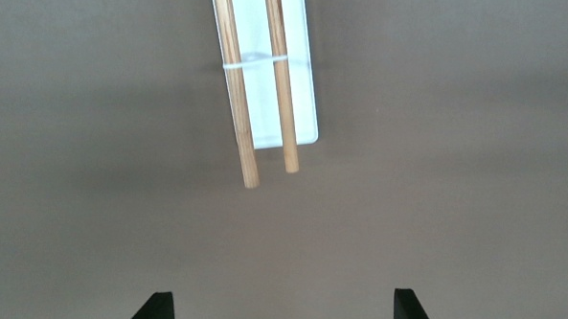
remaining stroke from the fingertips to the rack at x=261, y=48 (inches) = 11.4
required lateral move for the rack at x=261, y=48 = left
